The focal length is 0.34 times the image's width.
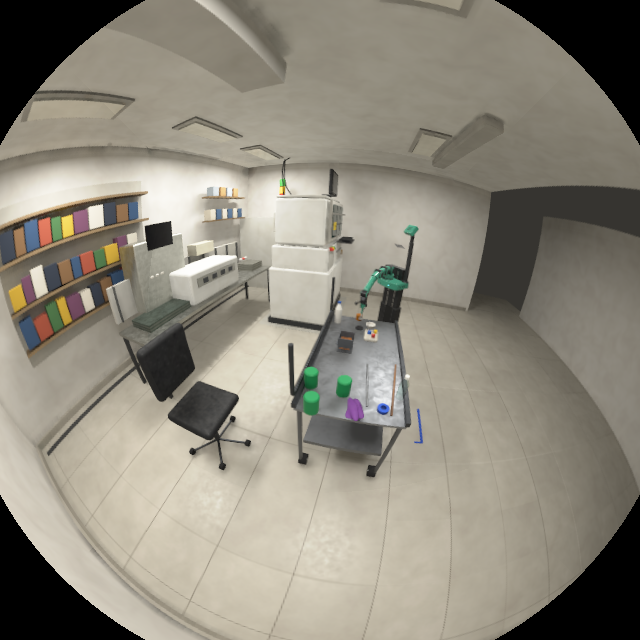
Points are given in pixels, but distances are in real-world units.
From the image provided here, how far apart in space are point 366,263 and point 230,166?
418.5 cm

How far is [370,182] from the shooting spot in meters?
4.375

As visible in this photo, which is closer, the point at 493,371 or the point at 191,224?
the point at 493,371

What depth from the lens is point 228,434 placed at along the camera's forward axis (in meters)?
1.883

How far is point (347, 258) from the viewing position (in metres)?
5.358

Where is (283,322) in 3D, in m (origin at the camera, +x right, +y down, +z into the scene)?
(-0.659, 0.045, 3.930)

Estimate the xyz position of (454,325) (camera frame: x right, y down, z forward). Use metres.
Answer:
(3.020, 0.124, 4.301)

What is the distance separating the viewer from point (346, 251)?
528.3 cm

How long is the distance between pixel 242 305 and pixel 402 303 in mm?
3816

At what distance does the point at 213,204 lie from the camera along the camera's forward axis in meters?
3.954

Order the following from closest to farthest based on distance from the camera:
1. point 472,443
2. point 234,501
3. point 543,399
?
point 234,501 → point 472,443 → point 543,399

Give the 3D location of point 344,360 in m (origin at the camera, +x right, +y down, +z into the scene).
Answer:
(0.199, 0.329, 1.757)

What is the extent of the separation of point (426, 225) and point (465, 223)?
3.475ft

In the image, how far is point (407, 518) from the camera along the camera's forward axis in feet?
3.846

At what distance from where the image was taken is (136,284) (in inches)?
78.82

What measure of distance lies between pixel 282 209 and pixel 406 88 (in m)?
2.522

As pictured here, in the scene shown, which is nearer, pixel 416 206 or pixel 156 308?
pixel 156 308

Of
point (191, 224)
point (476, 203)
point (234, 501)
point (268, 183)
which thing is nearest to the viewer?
point (234, 501)

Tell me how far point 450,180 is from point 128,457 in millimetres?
7354

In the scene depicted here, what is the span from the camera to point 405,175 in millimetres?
4090

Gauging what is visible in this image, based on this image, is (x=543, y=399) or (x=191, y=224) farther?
(x=191, y=224)

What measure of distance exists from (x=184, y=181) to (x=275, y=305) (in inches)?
118.53

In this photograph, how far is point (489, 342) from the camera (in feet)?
12.094
